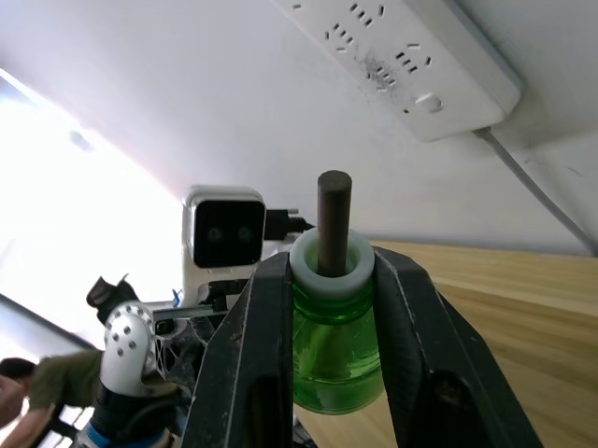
[request] Where along the depth axis is the spot at [149, 412], counting from the camera (cm)? Leave out the unit.
[reply] 28.1
[request] how far the spot at [317, 410] from the spot at [331, 36]
Report lengths in cm. Leave out the unit.
[reply] 23.8
[request] Judging by depth only, is the spot at [356, 44] nearer to the viewer than the bare dark wick at [334, 215]?
[reply] No
[request] So how far away from us is the spot at [367, 256] in this picture (cm)? Leave out the unit.
[reply] 9.1
[request] Measure how far the bare dark wick at [334, 215] and the spot at [321, 81] are from each other. Report lengths in cm. Leave out the unit.
[reply] 33.5
